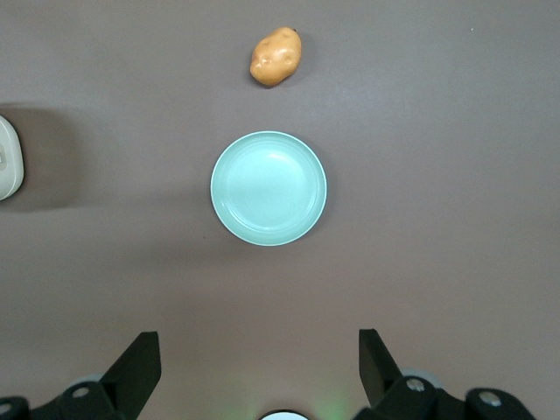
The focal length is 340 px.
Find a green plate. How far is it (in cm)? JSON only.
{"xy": [269, 188], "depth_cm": 58.8}
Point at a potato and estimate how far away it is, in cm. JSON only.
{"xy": [276, 56], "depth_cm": 50.5}
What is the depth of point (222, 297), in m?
0.64
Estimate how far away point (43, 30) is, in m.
0.55
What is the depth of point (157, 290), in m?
0.64
